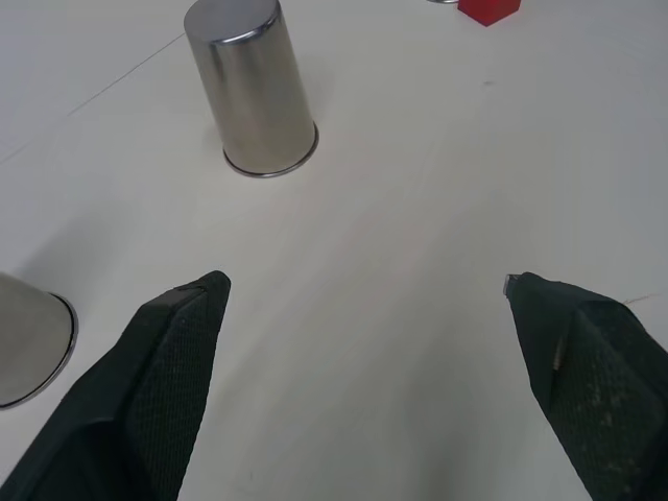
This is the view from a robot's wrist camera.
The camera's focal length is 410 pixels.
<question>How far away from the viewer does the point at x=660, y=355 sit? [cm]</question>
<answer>6.2 centimeters.</answer>
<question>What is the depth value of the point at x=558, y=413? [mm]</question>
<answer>77 millimeters.</answer>
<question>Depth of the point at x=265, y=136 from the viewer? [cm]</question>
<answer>22.2 centimeters.</answer>
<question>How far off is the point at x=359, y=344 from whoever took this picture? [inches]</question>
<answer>7.1 inches.</answer>
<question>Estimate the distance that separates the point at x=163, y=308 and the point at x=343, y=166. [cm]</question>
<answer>17.7 centimeters.</answer>
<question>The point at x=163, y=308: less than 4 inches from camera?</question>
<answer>Yes.</answer>
